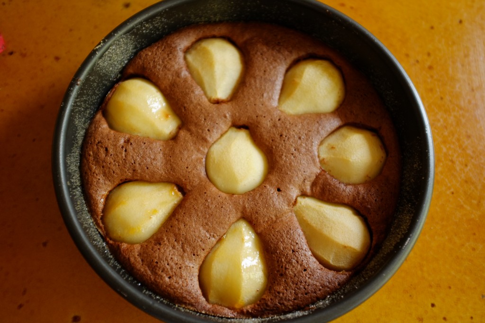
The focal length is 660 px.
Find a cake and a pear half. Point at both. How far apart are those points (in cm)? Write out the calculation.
Cake: at (273, 163), depth ≈ 50.4 cm
Pear half: at (235, 268), depth ≈ 47.9 cm
Gap across the image ≈ 8.1 cm
Depth gap = 50.4 - 47.9 = 2.5 cm
Total distance = √(gap across the image² + depth gap²) = √(8.1² + 2.5²) = 8.5 cm
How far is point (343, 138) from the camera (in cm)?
51.0
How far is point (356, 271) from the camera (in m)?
0.50
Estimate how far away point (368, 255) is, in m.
0.50
